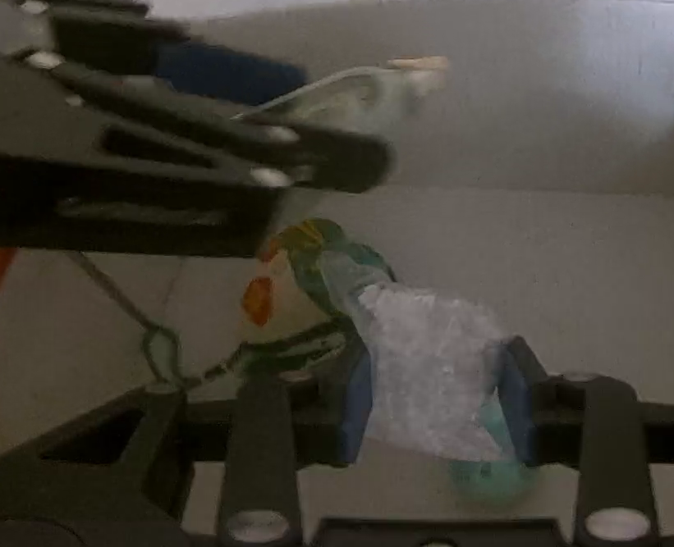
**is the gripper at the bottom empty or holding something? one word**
holding

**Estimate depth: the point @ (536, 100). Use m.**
0.240

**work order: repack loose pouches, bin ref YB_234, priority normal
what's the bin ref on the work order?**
YB_234

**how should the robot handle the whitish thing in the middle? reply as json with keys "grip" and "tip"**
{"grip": "gentle pinch from both sides", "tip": "it looks soft and bag-like, so avoid squeezing hard or dragging it against other things"}

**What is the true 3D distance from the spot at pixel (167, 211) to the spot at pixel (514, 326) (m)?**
0.181

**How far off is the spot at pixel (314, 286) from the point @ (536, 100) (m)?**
0.120

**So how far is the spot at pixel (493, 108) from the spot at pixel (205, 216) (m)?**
0.174

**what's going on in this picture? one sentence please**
a dark gripper with blue pads is holding a whitish, translucent bag-like item over a pale surface, with another dark gripper-like part at the upper left and a colourful patterned item behind.

